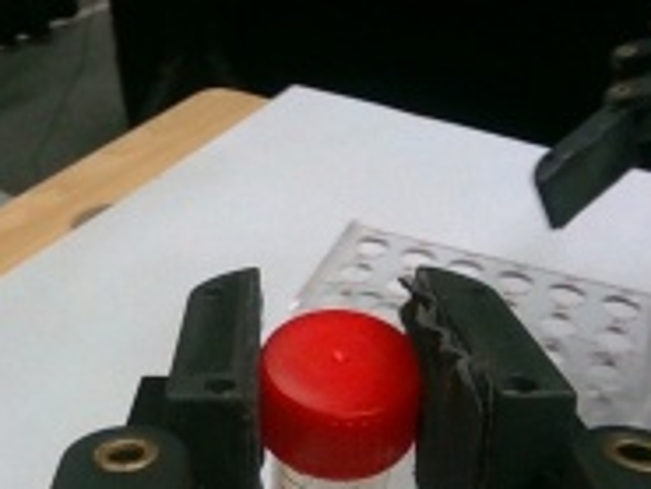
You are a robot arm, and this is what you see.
> Where along the depth axis is point (367,437), counting from the camera?
8.5 cm
> Report the depth value at point (438,255).
39.0 cm
> Range to point (65,135)?
200.6 cm
> What's the camera depth reading for point (43,430)?
37.4 cm
> When you look at this picture and think about how far things are from the camera, which would you say is nearer, point (610,290) or point (86,138)?
Point (610,290)
> Range to point (5,93)?
222.5 cm
